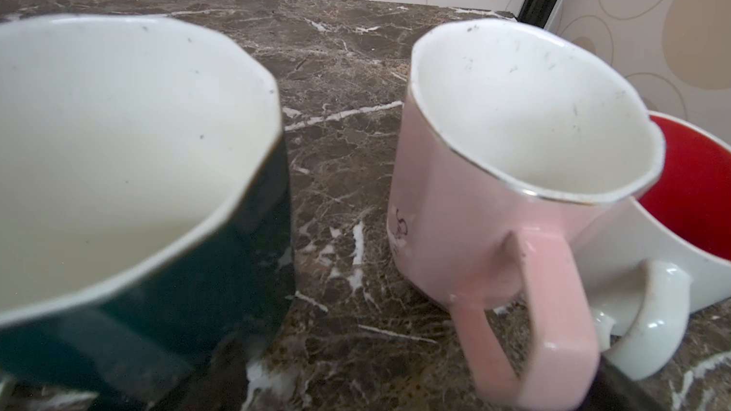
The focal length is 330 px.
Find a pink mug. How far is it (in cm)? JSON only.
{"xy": [496, 213], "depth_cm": 8.6}
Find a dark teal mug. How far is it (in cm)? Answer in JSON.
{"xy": [80, 189], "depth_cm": 9.7}
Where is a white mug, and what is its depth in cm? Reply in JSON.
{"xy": [709, 235], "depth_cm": 16.7}
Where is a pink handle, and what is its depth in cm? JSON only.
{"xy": [551, 388], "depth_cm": 7.1}
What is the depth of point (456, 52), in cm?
12.6
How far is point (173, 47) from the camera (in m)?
0.089
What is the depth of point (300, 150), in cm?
22.1
